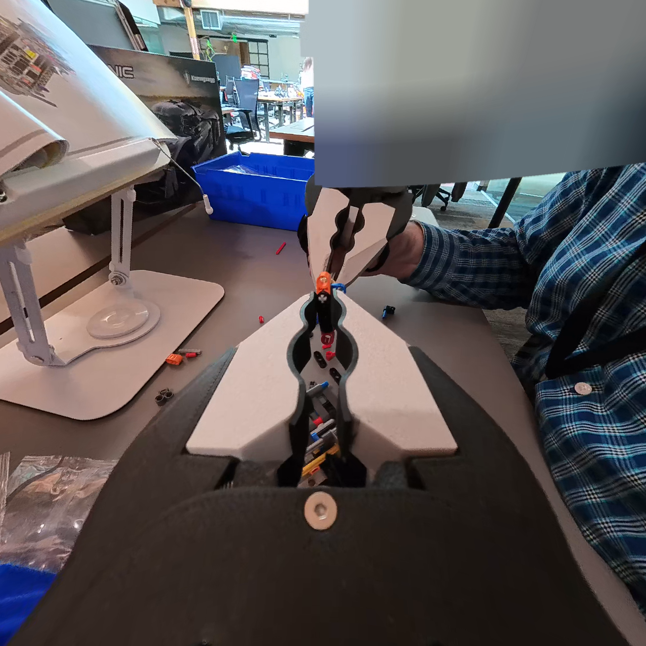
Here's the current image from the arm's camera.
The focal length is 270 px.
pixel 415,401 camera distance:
0.075 m
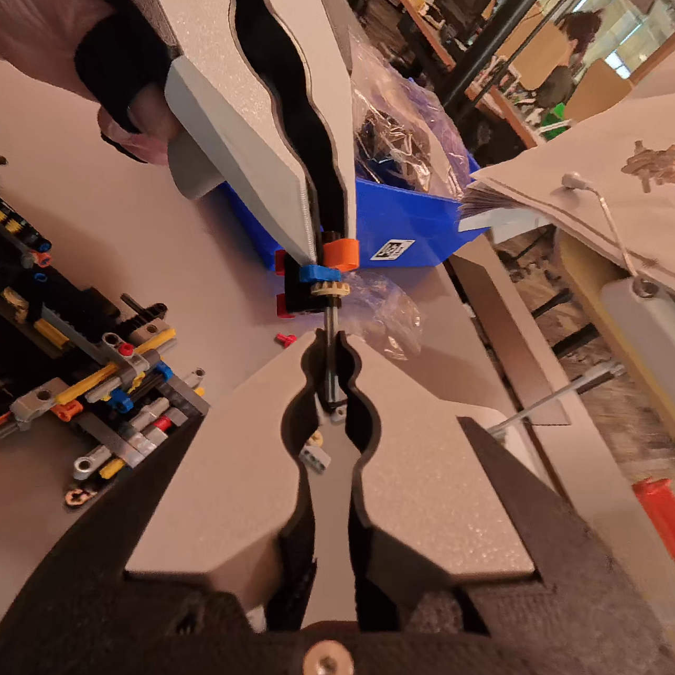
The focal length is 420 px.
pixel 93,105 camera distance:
0.337 m
